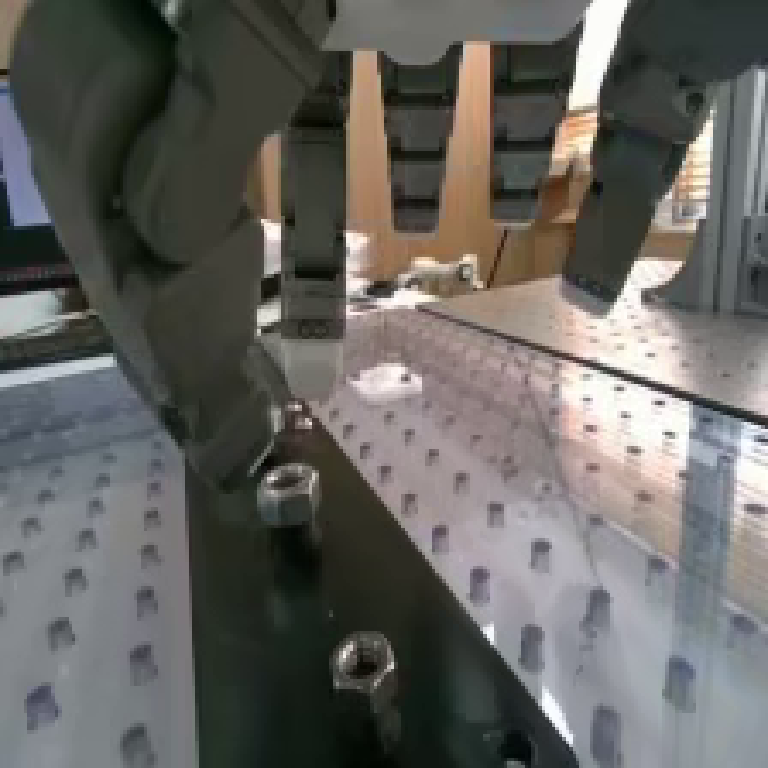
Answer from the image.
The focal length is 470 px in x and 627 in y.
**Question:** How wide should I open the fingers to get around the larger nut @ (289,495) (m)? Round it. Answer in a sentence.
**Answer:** A grasp on the larger nut @ (289,495) requires a jaw opening of about 0.02 meters.

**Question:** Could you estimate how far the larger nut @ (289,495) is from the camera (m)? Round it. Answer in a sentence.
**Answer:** The camera's distance to the larger nut @ (289,495) comes out to 0.15 meters.

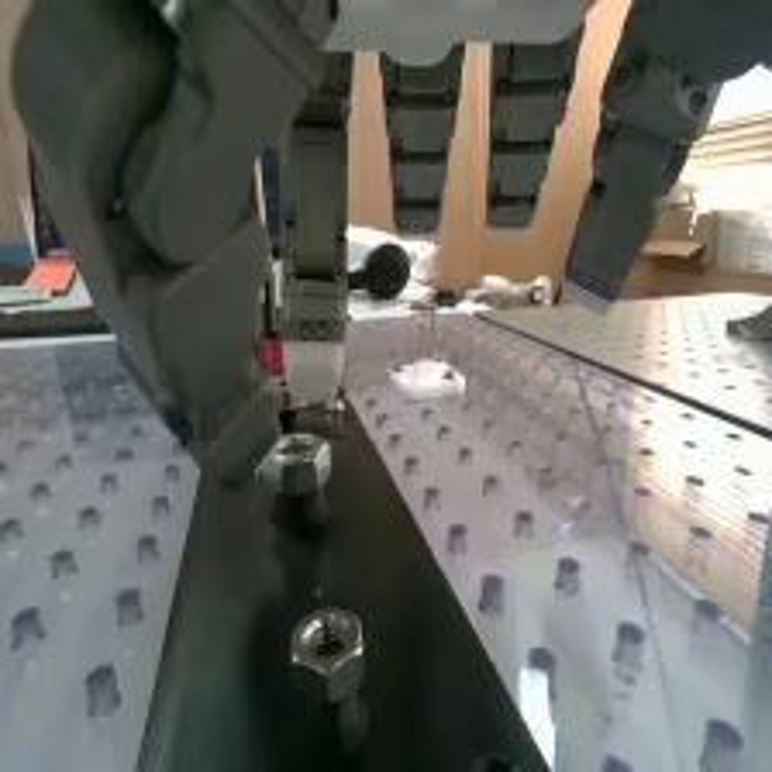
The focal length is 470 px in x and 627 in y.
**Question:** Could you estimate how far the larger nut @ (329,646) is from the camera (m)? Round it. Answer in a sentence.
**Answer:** The camera's distance to the larger nut @ (329,646) comes out to 0.09 meters.

